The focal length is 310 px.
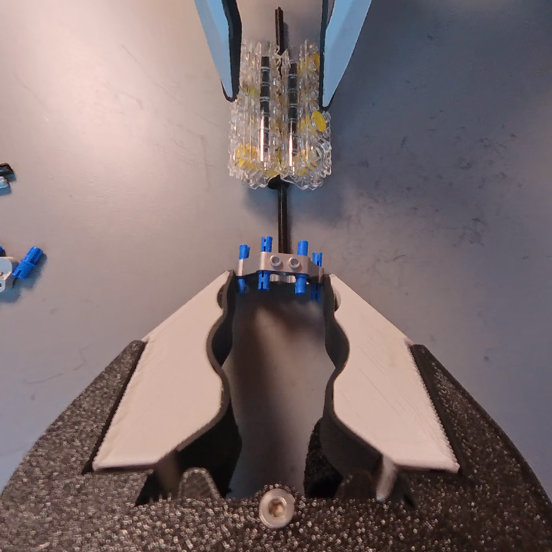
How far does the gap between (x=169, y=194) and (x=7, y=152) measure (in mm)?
78

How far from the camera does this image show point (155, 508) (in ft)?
0.16

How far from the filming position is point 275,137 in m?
0.16

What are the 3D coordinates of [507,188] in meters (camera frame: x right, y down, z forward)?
(0.137, -0.050, 0.187)

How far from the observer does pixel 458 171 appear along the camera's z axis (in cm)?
18.7

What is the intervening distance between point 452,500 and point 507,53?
0.27 meters

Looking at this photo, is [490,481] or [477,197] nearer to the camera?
[490,481]

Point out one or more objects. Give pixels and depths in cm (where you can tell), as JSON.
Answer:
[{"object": "black axle", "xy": [283, 221], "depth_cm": 16.3}, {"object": "clear block", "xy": [278, 129]}, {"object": "grey table", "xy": [473, 141], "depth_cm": 19.3}]

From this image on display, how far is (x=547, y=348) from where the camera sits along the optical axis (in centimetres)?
16.3

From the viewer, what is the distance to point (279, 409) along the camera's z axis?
0.464 feet

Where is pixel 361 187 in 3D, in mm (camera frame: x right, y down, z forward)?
(48, -47, 178)

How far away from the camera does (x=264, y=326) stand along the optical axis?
15.2 cm

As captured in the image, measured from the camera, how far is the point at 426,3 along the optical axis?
21.7cm

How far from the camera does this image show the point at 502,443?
6.2 cm

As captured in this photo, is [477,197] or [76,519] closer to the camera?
[76,519]

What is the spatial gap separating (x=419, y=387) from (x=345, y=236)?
105 mm

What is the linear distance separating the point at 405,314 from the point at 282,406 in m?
0.08
